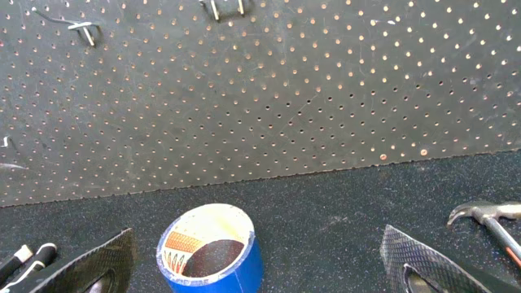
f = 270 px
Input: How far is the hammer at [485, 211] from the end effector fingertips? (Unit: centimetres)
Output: 27.1 cm
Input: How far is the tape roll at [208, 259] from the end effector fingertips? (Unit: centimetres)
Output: 20.0 cm
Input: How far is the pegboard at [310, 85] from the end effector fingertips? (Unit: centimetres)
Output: 24.7 cm
